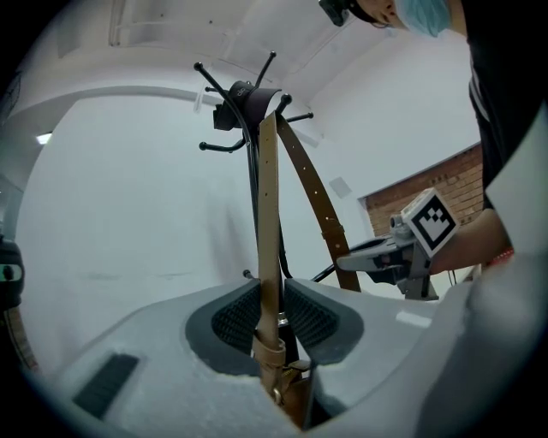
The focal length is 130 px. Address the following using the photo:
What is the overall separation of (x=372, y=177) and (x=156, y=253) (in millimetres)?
1737

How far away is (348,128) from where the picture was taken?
1.272 metres

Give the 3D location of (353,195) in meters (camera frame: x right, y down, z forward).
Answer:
(0.830, -0.236, 1.232)

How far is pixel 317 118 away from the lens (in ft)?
5.070

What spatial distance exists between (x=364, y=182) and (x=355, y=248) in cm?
131.6

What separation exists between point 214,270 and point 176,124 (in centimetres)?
81.9

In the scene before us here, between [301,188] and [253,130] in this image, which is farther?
[301,188]

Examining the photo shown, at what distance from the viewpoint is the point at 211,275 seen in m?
0.462

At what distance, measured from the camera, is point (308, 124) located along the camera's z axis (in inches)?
54.89

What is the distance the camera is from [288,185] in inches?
34.90

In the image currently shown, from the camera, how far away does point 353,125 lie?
123.1 centimetres

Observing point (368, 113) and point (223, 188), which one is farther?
point (368, 113)

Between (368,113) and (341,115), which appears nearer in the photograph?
(368,113)

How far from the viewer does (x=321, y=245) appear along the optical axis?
34.79 inches

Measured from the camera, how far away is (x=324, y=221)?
22.2 centimetres

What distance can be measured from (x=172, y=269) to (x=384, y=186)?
1.701 meters

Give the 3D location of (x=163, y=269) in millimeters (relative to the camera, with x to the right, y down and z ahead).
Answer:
(-408, 189, 369)

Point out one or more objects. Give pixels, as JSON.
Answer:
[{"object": "strap", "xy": [267, 213]}]
